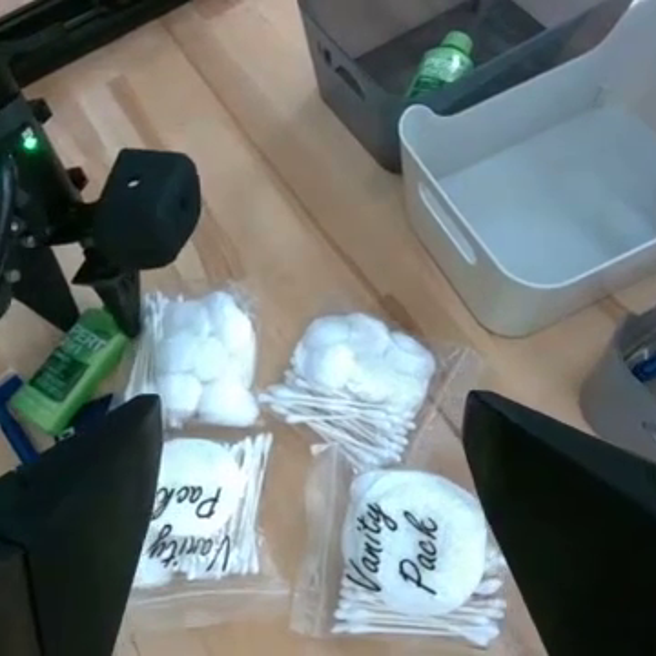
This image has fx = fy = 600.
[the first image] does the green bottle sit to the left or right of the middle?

Left.

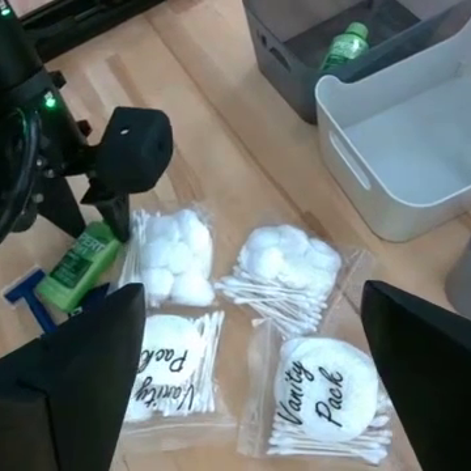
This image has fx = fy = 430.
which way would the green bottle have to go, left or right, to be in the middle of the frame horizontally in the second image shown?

Right.

